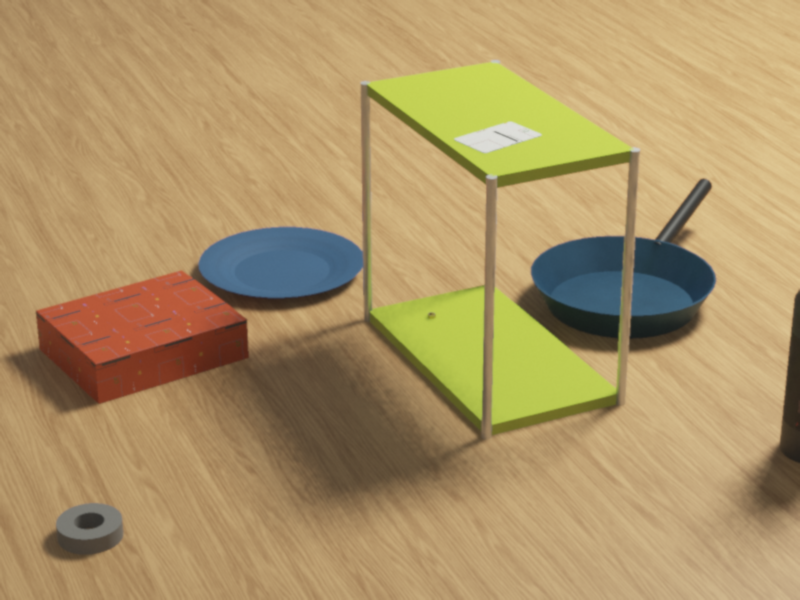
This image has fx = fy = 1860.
How far does point (x=449, y=303) sit from the pan seen at (x=658, y=281)? Measure in feet.
=> 1.0 feet.
Relative to the camera, is the card seen at (x=497, y=137) nearer than the pan seen at (x=658, y=281)?
=> Yes.
The box seen at (x=141, y=335) is how far from the camera? Measure in feet.
=> 7.3 feet.
